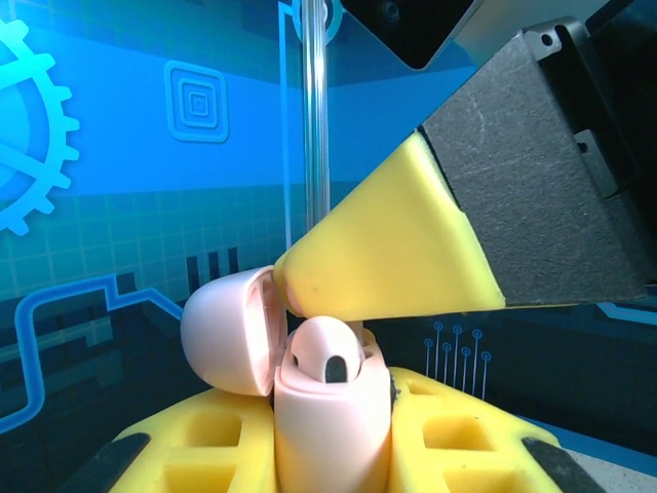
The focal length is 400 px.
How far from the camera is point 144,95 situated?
0.56 meters

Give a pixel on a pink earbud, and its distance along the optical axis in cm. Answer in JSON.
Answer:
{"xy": [326, 356], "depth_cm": 6.3}

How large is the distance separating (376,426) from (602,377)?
0.73m

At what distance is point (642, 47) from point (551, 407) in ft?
2.44

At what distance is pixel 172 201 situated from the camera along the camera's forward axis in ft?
1.99

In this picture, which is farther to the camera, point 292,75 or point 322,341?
point 292,75

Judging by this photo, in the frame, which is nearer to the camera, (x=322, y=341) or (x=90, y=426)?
(x=322, y=341)

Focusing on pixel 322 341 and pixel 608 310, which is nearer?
pixel 322 341

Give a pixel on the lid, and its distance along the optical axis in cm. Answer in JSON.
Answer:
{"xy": [228, 331], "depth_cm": 6.5}

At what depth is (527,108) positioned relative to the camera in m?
0.07

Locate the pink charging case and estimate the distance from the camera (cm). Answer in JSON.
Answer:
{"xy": [331, 437], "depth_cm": 5.8}

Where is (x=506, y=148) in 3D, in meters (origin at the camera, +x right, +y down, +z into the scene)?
(0.032, -0.017, 0.071)

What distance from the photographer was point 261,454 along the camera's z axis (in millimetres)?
56

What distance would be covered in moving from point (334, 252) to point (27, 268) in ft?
1.70

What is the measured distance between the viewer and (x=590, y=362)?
0.63 meters

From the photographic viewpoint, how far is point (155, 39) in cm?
56.1

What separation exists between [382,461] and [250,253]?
2.312 feet

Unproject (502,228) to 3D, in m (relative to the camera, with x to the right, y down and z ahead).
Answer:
(0.030, -0.003, 0.069)

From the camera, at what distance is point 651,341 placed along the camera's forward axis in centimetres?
58.2

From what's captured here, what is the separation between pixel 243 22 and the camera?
0.69 metres
